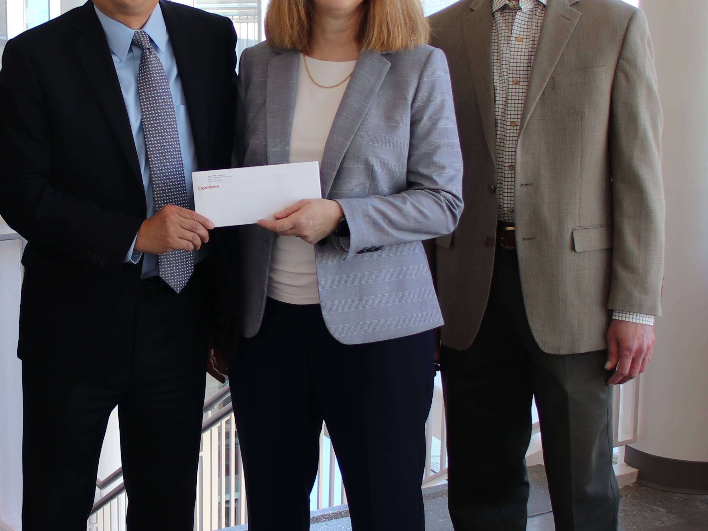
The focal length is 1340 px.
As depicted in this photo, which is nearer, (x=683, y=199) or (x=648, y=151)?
(x=648, y=151)

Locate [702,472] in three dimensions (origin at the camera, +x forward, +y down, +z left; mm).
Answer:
(4420, 645, -1069)

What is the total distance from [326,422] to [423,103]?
69 centimetres

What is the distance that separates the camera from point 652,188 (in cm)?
291

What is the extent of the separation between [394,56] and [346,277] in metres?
0.44

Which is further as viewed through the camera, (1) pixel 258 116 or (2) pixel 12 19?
(2) pixel 12 19

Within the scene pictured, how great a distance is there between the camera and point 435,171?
2656mm

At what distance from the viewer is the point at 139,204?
8.13 ft

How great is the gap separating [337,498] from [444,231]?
12.0 ft

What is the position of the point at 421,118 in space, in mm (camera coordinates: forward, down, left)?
(2651, -286, -125)

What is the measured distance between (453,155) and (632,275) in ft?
1.65

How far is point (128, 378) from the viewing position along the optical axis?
2.56 meters

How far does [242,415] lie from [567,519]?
31.1 inches

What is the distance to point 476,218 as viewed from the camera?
3.00m

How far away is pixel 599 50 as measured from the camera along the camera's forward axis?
290 centimetres

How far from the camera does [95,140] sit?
247 centimetres

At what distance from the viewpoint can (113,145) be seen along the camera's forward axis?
2.48 metres

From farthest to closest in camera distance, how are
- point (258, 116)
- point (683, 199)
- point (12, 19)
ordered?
point (12, 19), point (683, 199), point (258, 116)

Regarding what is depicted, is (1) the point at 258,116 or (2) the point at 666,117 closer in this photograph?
(1) the point at 258,116

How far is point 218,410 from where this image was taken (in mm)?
5534

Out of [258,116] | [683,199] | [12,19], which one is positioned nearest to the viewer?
[258,116]

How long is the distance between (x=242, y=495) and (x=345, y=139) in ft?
16.2

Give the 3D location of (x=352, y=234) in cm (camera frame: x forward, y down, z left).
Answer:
(250, -6, 1)
